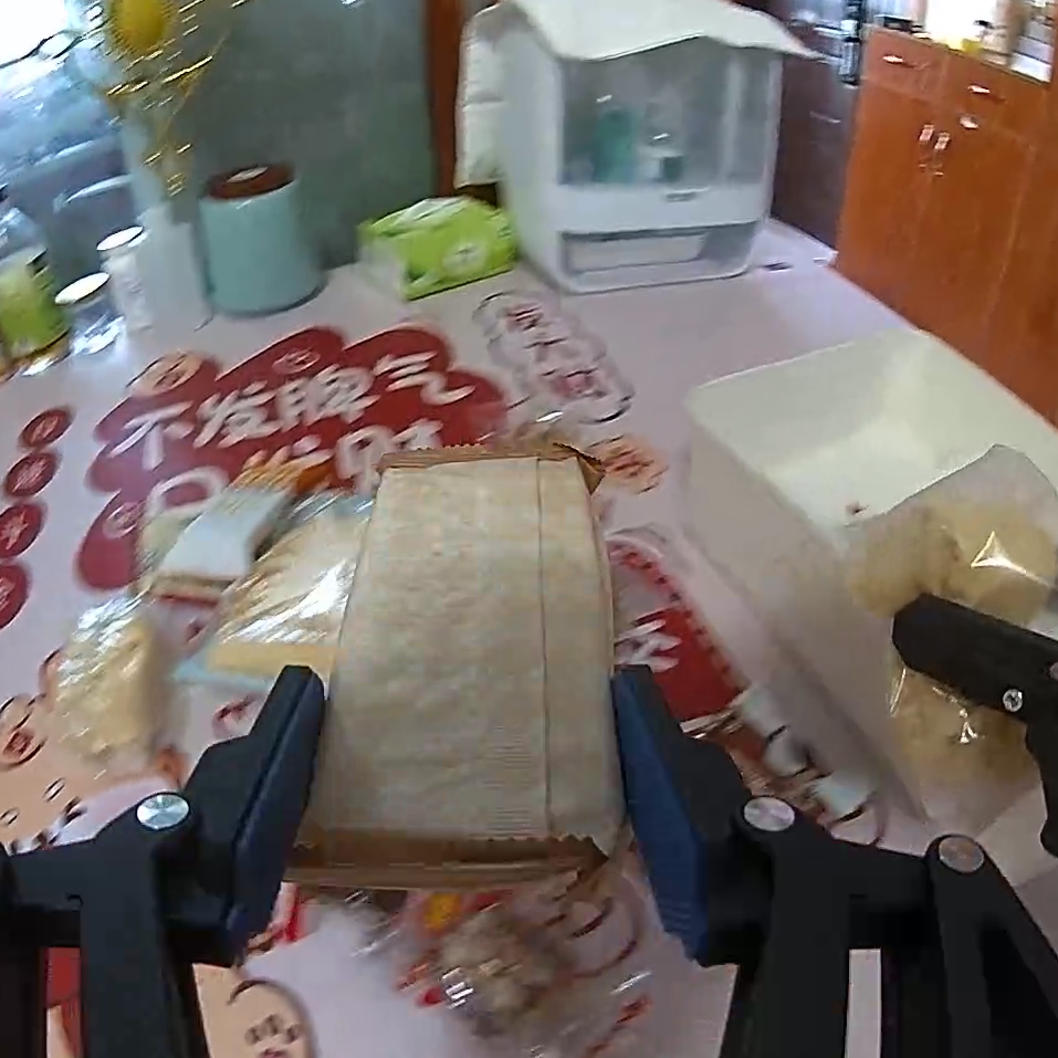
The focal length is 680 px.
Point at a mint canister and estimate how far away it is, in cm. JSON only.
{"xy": [251, 239], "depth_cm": 58.4}
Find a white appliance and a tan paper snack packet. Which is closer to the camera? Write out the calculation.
White appliance: pixel (638, 139), depth ≈ 54.0 cm
Tan paper snack packet: pixel (478, 648), depth ≈ 12.6 cm
Comparison: 12.6 < 54.0
Answer: tan paper snack packet
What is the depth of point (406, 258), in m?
0.606
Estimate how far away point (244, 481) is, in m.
0.445
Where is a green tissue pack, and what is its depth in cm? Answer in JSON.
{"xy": [439, 244], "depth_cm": 61.6}
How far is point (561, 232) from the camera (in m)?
0.574
